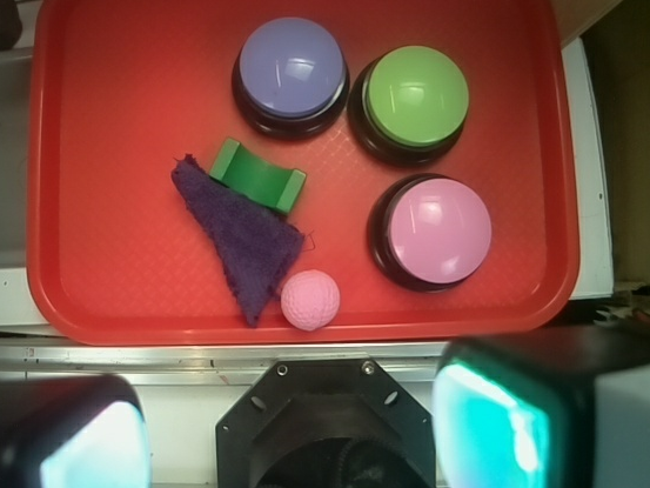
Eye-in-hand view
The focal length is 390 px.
Query: Not the length, the width: how wide is the purple button located at 293,72? Report lengths in cm. A rough figure will do. Reply in plain English.
Result: The width of the purple button located at 293,72 is 7 cm.
Query: Looking at the picture, what's the actual width of the pink dimpled ball located at 309,300? Report lengths in cm. A rough figure will do. Reply in plain English.
Result: The pink dimpled ball located at 309,300 is approximately 4 cm in width.
Query: What depth does the camera see the pink dimpled ball located at 309,300 at? Report lengths in cm. A rough figure will do. Reply in plain English.
Result: The pink dimpled ball located at 309,300 has a depth from the camera of 26 cm.
Query: Looking at the picture, what's the actual width of the light green button located at 414,99? Report lengths in cm. A rough figure will do. Reply in plain English.
Result: In reality, the light green button located at 414,99 is 7 cm wide.
Query: Guess how far the pink button located at 439,232 is from the lens. Report lengths in cm. A rough figure will do. Reply in plain English.
Result: The depth of the pink button located at 439,232 is 26 cm.
Query: What's the length of the vector from the small green block located at 256,174 to the purple button located at 293,72? Report lengths in cm. A rough figure will do. Reply in plain English.
Result: The distance from the small green block located at 256,174 to the purple button located at 293,72 is 7 cm.
